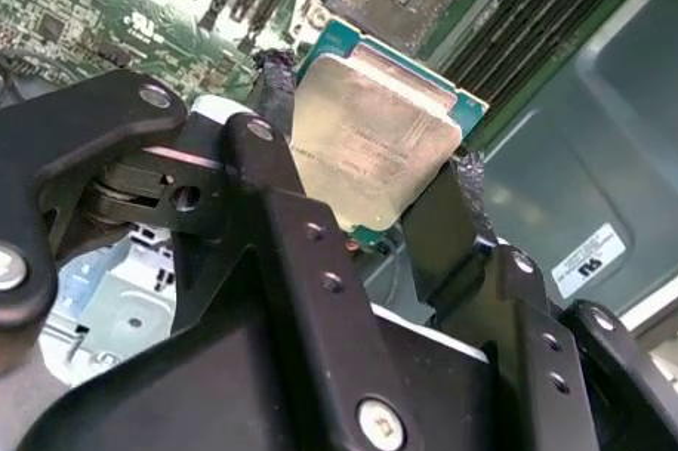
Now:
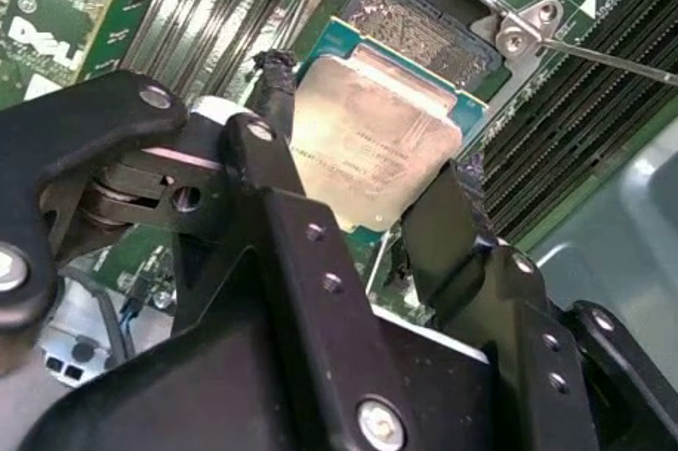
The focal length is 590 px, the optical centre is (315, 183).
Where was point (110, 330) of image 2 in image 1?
hidden
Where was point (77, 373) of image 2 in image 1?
[151, 234]
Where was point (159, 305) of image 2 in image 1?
hidden
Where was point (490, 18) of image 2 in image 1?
out of view
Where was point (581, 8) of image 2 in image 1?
out of view
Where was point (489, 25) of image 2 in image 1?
out of view
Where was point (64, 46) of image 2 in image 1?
out of view
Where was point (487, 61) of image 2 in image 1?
out of view
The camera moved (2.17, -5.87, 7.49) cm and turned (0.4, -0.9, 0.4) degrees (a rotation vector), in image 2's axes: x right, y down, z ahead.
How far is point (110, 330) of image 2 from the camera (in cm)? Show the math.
Same point in image 1: hidden, so can't triangulate
Depth by eye ≈ 22.8 cm
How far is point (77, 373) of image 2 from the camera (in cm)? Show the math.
Same point in image 1: (151, 234)
Lens distortion: small
With the camera's turn undone = (151, 234) rotated by (-0.4, 0.9, -0.4) degrees = (161, 239)
Disparity in y = 239 - 373 = -134 px
Pixels from centre = 239 - 183 = 56 px
Depth = (focal length * move down - pixels from centre * move ahead) / disparity = (590 * (-5.87) - 56 * 7.49) / (-134) = (-3463.3 - 419.44) / (-134) = -3882.74 / (-134) = 29.0 cm
